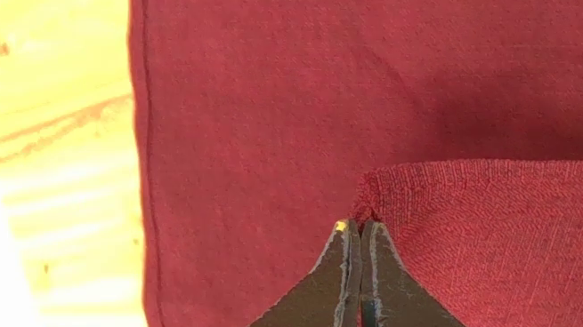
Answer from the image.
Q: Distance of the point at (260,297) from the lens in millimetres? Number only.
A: 284
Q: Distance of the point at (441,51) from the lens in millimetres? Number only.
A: 224
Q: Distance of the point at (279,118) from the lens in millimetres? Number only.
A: 261
